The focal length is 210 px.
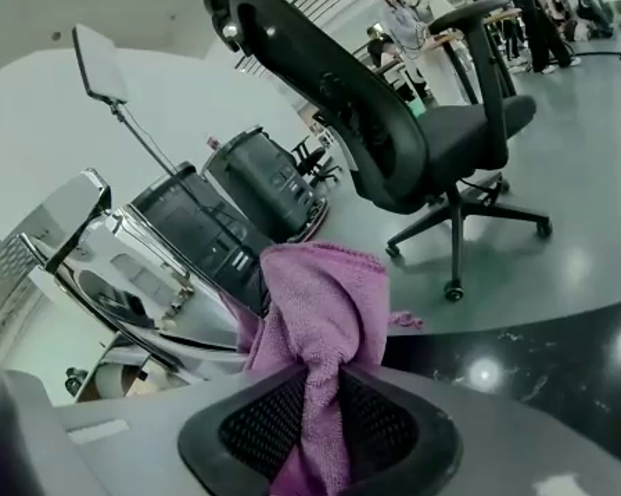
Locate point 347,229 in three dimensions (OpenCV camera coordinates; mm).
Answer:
(270, -140, 1532)

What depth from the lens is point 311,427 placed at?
0.297ft

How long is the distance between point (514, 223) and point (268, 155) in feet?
5.724

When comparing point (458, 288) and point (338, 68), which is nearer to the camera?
point (338, 68)

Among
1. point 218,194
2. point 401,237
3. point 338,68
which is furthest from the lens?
point 218,194

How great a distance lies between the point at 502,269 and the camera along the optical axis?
54.6 centimetres

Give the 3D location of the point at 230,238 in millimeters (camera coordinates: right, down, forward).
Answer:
(-460, -54, 1179)

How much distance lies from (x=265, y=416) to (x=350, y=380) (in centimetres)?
4.2

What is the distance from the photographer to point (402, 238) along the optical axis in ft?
2.847

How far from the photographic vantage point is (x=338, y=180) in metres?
2.679

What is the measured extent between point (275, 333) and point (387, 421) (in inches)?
2.72

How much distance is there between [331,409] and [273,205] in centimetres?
167.0

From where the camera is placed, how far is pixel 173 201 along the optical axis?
1005 mm

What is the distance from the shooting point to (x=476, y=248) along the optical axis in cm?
67.6

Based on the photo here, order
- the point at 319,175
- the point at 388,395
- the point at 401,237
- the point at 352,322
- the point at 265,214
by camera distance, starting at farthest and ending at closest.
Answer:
the point at 319,175 > the point at 265,214 > the point at 401,237 > the point at 352,322 > the point at 388,395

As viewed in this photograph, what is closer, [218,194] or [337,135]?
[337,135]

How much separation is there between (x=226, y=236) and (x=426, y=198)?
40.47 inches

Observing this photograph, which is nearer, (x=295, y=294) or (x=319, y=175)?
(x=295, y=294)

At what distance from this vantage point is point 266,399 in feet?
0.231

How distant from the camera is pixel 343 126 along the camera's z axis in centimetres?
54.3

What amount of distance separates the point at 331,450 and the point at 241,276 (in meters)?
1.165

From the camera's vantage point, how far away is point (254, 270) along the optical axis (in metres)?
1.235

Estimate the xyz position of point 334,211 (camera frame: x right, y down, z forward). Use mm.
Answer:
(228, -349, 1966)
